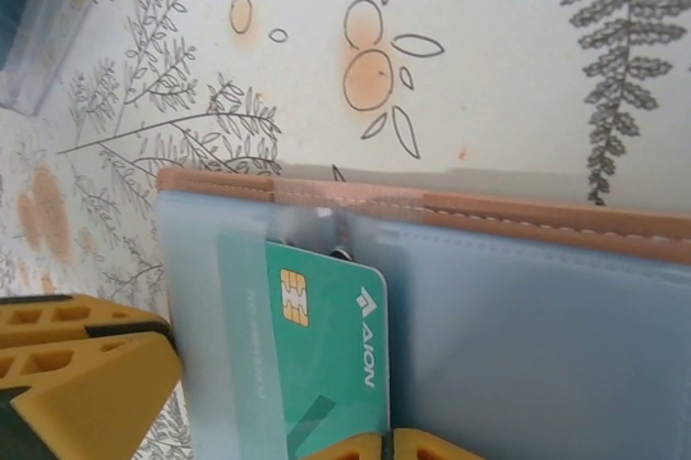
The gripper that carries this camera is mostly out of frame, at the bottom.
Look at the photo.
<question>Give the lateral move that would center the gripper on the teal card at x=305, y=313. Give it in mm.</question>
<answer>That's 18mm to the left.</answer>
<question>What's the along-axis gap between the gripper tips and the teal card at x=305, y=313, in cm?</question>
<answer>It's 2.4cm.</answer>
